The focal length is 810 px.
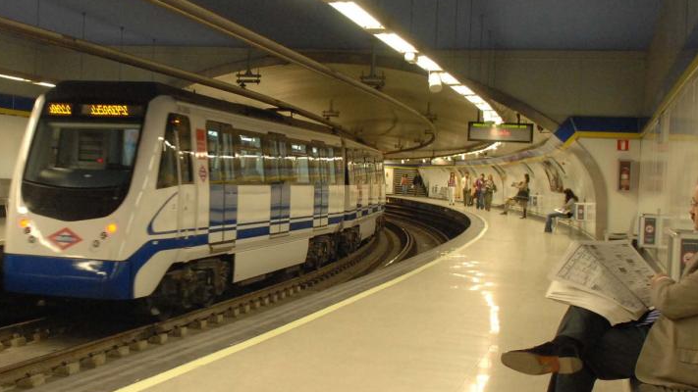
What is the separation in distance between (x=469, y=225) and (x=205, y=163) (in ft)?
55.1

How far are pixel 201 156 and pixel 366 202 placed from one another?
11.0 metres

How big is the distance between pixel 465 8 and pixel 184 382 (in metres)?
10.7

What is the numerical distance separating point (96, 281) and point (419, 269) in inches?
210

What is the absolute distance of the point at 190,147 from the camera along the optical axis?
1000 cm

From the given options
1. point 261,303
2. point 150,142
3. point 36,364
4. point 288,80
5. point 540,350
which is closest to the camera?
point 540,350

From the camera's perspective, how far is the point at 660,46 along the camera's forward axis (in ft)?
44.9

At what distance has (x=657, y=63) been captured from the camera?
14186mm

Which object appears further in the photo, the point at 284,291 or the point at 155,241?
the point at 284,291

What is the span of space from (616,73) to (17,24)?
13.3 m

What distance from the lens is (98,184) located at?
926cm

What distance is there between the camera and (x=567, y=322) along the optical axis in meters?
3.74

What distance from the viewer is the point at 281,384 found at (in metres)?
5.39

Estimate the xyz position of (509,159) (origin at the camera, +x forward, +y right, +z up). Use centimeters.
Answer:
(3516, 701, 161)

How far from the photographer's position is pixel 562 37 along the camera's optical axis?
16974 millimetres

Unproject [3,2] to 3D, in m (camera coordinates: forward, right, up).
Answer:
(15.73, -6.61, 3.71)

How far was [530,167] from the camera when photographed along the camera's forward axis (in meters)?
35.7

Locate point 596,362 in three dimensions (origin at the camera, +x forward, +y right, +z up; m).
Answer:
(3.73, 1.16, -0.78)

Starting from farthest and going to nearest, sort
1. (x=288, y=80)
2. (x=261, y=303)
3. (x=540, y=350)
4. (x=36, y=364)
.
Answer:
(x=288, y=80)
(x=261, y=303)
(x=36, y=364)
(x=540, y=350)

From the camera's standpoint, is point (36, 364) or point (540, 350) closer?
point (540, 350)

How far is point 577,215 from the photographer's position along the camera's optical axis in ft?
67.9

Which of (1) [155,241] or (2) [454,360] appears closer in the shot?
(2) [454,360]

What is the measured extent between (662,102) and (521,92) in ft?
22.6
